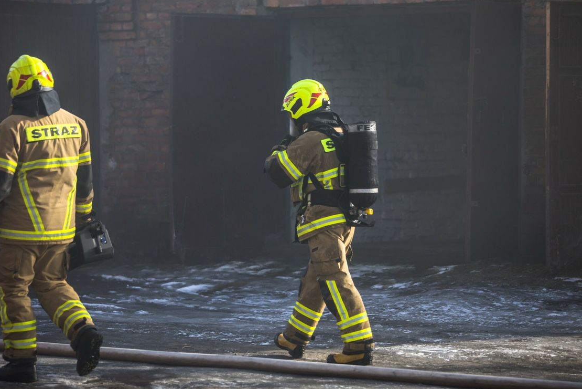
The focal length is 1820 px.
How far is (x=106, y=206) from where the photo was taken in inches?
829

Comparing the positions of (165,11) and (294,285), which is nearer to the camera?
(294,285)

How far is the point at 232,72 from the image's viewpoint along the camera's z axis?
65.0 ft

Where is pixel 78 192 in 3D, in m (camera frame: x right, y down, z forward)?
(-1.23, -0.01, 10.54)

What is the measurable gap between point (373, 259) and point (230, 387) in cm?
1050

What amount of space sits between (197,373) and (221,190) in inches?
387

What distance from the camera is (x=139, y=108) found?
20.7 metres

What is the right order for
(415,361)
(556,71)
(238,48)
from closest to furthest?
(415,361) < (556,71) < (238,48)

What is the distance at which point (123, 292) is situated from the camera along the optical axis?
16.9m

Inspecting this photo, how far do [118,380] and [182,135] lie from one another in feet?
31.9

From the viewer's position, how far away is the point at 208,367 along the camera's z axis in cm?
1025

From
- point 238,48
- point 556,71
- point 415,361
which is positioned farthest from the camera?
point 238,48

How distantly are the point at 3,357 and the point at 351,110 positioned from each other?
1292cm

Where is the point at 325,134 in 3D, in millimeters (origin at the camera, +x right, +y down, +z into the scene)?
(213, -369, 11131)

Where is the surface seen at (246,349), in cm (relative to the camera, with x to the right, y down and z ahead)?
(-29, 100, 1171)

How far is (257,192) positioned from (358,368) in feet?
35.6

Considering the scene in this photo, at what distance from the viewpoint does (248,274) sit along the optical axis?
1864cm

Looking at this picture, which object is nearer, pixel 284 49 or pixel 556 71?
pixel 556 71

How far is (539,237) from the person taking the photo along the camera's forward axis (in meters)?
18.5

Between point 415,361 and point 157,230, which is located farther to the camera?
point 157,230

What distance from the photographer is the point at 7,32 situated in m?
19.4

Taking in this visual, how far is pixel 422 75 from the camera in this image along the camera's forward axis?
22838mm

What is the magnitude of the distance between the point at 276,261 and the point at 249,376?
32.6 ft
